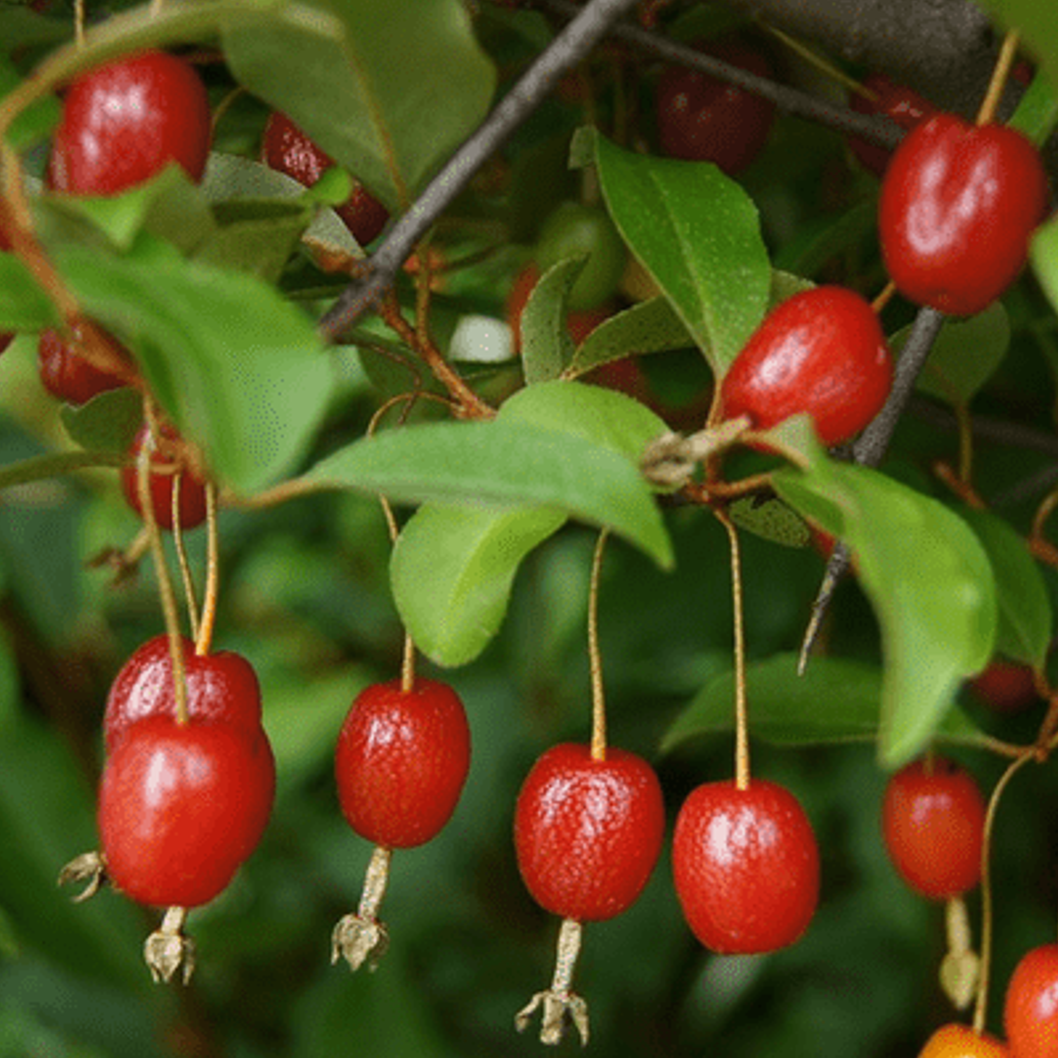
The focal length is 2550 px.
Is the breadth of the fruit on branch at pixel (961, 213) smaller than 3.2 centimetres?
Yes
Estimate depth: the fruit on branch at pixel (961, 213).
21.2 centimetres
